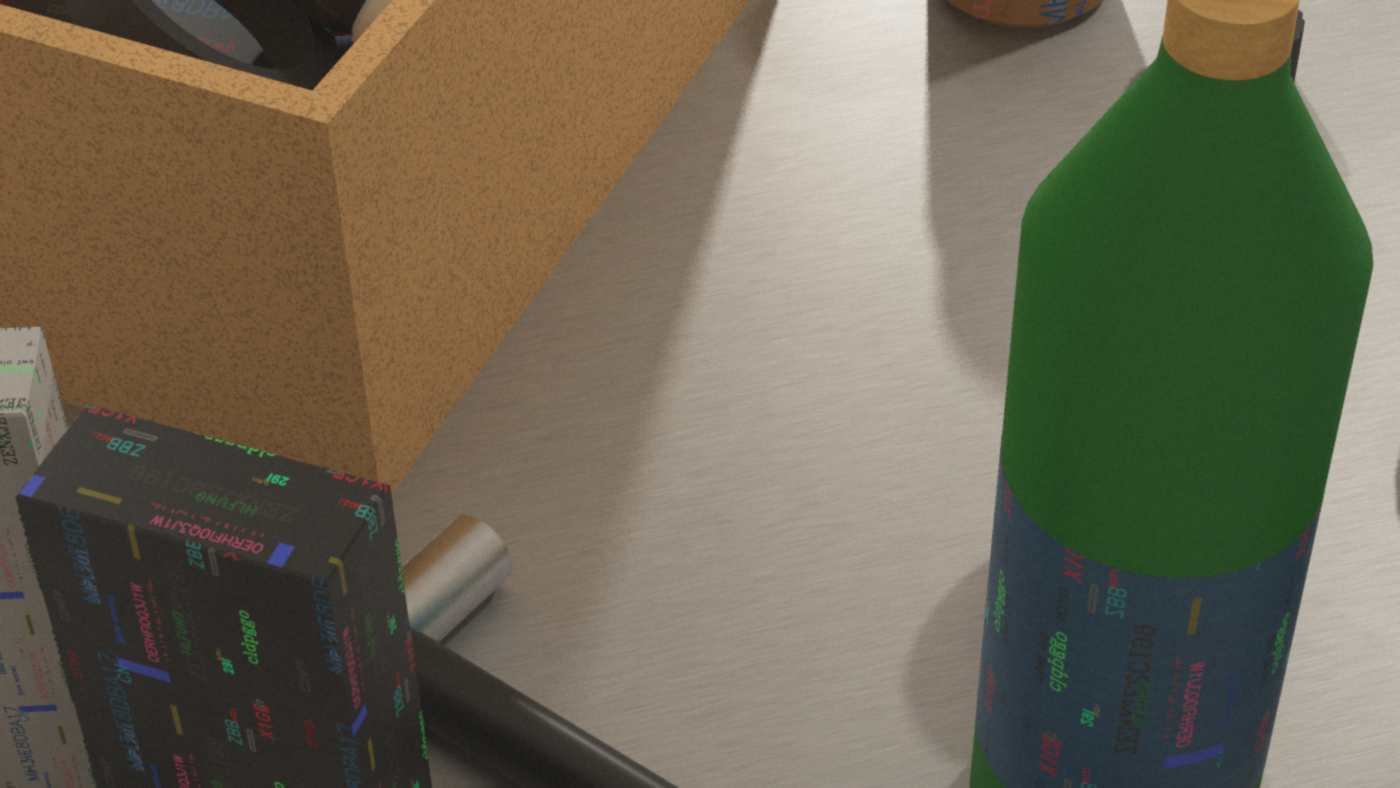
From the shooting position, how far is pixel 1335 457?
3.068ft

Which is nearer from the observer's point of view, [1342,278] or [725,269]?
[1342,278]

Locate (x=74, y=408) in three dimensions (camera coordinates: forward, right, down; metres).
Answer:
(0.962, -0.228, 0.005)

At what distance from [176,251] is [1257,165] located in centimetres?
39.8

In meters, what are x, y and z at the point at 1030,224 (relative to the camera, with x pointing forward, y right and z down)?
(0.666, 0.083, -0.043)

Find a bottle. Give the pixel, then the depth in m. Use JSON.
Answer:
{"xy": [1168, 421], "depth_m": 0.650}

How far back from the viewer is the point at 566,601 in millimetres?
892

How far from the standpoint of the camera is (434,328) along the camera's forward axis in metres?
0.924

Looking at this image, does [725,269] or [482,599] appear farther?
[725,269]

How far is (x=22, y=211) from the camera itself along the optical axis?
0.899 m

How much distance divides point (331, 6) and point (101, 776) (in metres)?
0.285

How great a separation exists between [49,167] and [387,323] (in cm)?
12.3

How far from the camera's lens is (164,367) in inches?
36.39

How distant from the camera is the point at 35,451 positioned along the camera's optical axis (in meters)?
0.730

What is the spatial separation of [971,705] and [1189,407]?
0.771ft

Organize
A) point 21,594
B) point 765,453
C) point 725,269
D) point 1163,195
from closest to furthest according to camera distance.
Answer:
1. point 1163,195
2. point 21,594
3. point 765,453
4. point 725,269

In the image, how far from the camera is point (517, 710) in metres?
0.826

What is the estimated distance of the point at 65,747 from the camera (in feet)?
2.689
